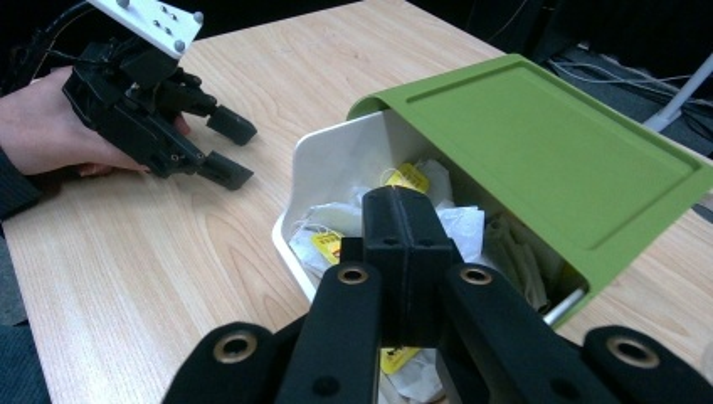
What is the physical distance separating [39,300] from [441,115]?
0.919 feet

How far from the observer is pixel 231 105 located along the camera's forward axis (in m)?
0.397

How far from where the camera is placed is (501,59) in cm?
24.2

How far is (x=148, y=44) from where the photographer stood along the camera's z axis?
0.231 m

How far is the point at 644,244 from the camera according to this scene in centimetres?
14.6

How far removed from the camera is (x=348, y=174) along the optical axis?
0.229 meters

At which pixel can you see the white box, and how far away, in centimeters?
[325,180], 22.0 centimeters

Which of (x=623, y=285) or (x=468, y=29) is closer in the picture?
(x=623, y=285)

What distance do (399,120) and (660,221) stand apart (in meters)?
0.136

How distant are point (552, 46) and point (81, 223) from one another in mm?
1912

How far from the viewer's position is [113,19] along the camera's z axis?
0.236 meters

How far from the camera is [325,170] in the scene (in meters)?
0.215

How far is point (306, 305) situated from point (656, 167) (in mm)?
219

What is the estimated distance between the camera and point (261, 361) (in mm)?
55

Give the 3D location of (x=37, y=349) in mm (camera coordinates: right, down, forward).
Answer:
(-195, 90, 223)

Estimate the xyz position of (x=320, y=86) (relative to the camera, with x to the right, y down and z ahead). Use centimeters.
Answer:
(-4.2, -13.7, 43.6)

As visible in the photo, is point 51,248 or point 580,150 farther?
point 51,248

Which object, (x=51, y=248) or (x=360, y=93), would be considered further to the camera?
(x=360, y=93)
